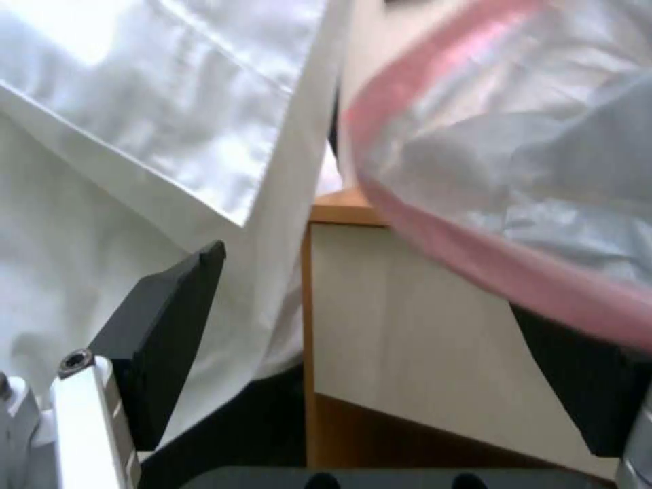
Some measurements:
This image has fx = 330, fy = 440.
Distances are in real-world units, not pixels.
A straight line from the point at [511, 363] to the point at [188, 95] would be 281 millimeters long.
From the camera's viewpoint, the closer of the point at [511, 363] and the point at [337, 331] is the point at [511, 363].
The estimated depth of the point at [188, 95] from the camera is 126 millimeters.
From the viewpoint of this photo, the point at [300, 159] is 181 millimeters away.
